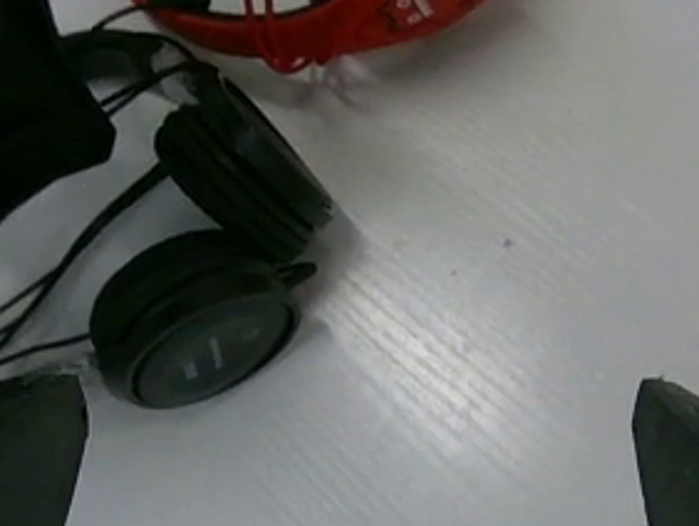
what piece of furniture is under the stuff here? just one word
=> table
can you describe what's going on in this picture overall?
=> a pair of black headphones with thin dark cables is lying on a white table, with part of a curved red object at the top edge. dark gripper fingers poke in at the lower left and lower right, and light reflects off the middle of the table.
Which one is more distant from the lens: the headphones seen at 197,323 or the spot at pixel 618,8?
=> The spot at pixel 618,8, I'd say.
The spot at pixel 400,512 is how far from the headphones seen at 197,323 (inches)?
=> The distance is about 3.9 inches.
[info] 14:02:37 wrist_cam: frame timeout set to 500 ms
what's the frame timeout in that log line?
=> the frame timeout is set to 500 ms.
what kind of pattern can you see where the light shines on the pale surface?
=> it has faint, streaky lines like wood grain running diagonally.
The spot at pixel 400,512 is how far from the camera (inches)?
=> Close to 13.6 inches.
